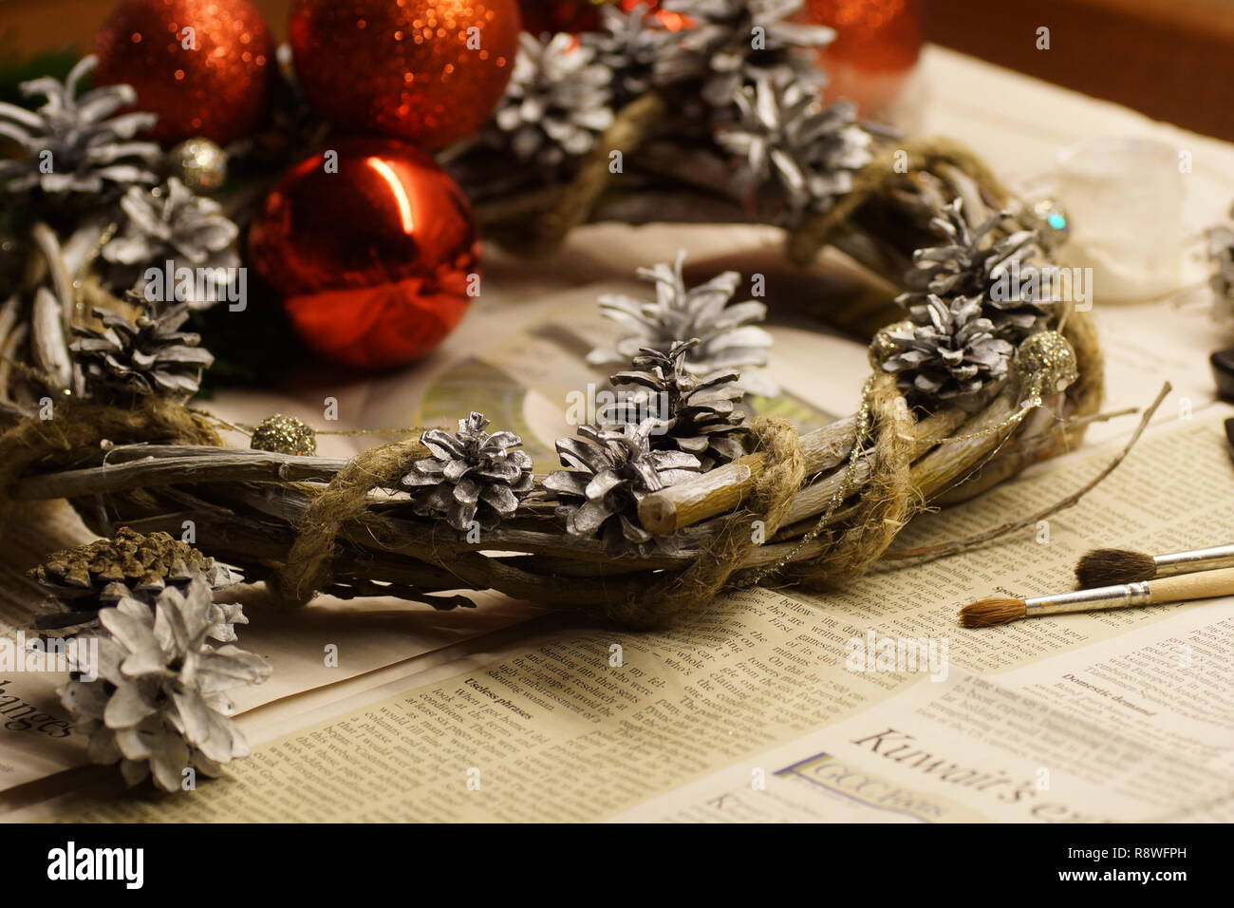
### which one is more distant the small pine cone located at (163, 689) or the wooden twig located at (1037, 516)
The wooden twig.

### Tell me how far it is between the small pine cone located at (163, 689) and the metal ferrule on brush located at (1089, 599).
Approx. 225mm.

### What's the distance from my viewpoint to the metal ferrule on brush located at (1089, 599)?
Approx. 507mm.

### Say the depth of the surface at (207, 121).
Approx. 616mm.

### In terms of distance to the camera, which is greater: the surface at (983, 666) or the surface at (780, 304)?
The surface at (780, 304).

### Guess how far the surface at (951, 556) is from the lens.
Approx. 534mm.

